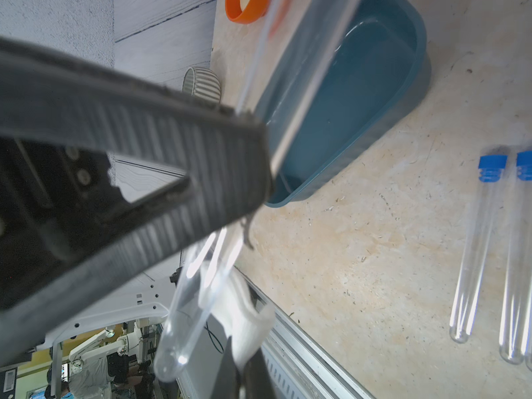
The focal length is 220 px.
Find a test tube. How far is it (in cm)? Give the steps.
Position in the image: (486, 201)
Edge pixels: (459, 343), (494, 154)
Apparent span = sqrt((494 - 459)^2 + (343 - 154)^2) = 192 px
Actual span: about 16.1 cm
Distance = focal length * actual span / apparent span = 220 * 16.1 / 192 = 18.4 cm
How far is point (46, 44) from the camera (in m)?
0.447
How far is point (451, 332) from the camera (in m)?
0.215
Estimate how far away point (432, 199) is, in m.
0.226
